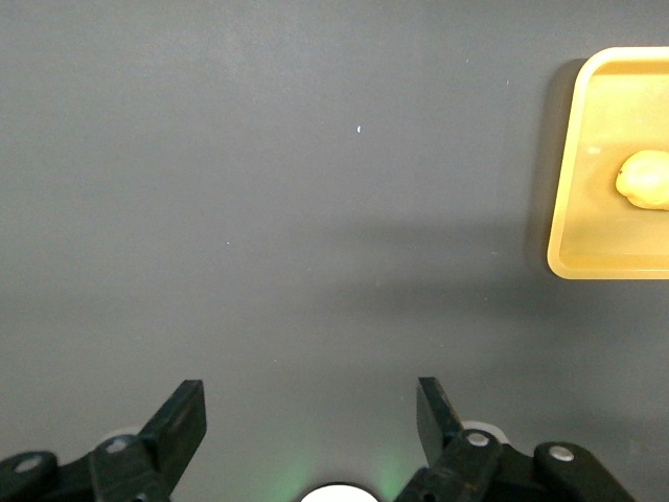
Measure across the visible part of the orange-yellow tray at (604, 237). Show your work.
True span ≈ 26.4 cm
Edges: (608, 49), (608, 278)
Apparent span = 278 - 49 = 229 px
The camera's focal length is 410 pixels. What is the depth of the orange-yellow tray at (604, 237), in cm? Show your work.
Distance from the camera = focal length * true span / apparent span = 410 * 26.4 / 229 = 47.3 cm
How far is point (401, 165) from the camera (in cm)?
49.1
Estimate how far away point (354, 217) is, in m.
0.511
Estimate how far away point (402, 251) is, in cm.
52.4
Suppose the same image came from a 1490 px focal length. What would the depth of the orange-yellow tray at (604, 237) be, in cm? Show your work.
Distance from the camera = focal length * true span / apparent span = 1490 * 26.4 / 229 = 171.8 cm
